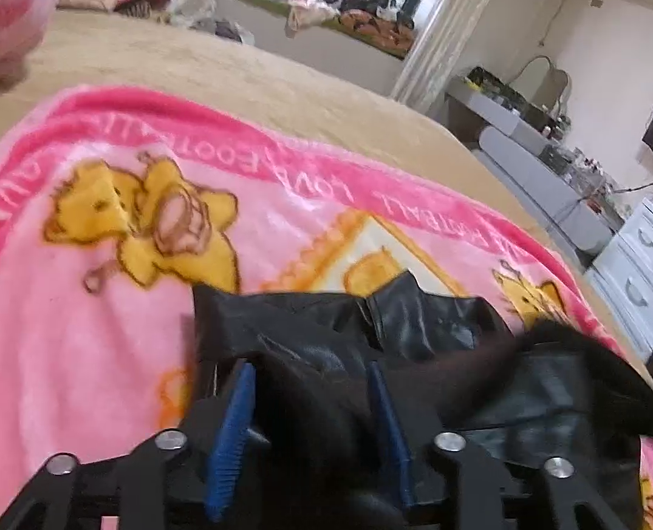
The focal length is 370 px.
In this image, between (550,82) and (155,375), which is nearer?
(155,375)

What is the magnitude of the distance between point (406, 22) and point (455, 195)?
7.609ft

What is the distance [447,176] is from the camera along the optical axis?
0.904 metres

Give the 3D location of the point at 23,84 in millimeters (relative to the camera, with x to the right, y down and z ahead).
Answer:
(-543, -341, 454)

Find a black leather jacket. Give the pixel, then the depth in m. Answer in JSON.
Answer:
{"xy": [359, 331], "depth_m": 0.300}

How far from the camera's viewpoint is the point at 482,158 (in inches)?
85.67

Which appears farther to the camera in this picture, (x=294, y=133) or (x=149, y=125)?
(x=294, y=133)

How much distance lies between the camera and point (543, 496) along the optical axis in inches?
2.30

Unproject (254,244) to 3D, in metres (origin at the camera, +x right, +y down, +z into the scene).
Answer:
(-0.070, -0.021, 0.363)

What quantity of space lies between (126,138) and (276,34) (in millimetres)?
2359

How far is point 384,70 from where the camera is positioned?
2501 millimetres

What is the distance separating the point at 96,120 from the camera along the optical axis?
401mm

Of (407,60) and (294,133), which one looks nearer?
(294,133)

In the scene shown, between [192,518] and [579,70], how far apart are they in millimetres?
2919

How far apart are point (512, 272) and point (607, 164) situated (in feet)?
5.879

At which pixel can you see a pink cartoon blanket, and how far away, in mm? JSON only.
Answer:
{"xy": [6, 282], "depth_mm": 203}

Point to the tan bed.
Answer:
(213, 57)

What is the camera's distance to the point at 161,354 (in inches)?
8.98

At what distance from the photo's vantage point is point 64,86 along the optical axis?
49.8 cm

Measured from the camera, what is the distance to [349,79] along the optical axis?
2536 millimetres
